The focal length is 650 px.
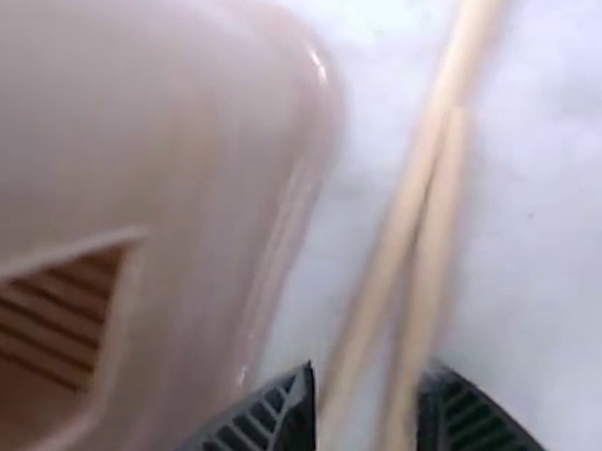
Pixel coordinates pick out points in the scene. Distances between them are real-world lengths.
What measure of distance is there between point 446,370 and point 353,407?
21 millimetres

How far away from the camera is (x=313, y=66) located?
0.416 feet

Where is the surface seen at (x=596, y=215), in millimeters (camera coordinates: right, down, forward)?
(53, -2, 114)

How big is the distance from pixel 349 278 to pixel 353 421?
0.031 meters

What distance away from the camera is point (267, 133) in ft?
0.429

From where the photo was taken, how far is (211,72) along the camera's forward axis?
13.2cm

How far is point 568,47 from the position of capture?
0.368ft

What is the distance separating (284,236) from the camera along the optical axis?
13.5 centimetres

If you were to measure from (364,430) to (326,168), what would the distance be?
55mm

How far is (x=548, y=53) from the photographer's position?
113 mm

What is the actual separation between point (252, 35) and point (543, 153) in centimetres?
6.0

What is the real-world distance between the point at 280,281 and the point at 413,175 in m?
0.036

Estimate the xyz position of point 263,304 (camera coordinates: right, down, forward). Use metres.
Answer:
(-0.008, 0.017, 0.139)

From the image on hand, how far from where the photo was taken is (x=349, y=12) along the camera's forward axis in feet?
0.406

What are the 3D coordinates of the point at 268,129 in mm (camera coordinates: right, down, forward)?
(-6, -19, 131)

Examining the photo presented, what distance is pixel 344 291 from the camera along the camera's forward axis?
5.19 inches

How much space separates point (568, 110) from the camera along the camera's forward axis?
113mm
